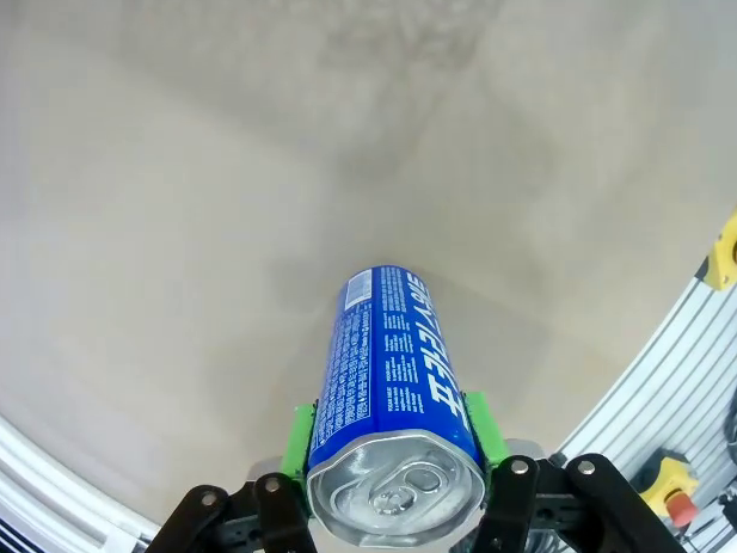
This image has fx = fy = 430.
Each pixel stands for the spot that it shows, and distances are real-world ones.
I want to know how far the point at (619, 489) is from the point at (416, 449). -> approximately 54 millimeters
Calculate the distance from the point at (167, 297) to the point at (319, 185). -> approximately 120 millimeters
Please tell me the depth of the point at (319, 185) as seen from the camera. -> approximately 228 millimeters
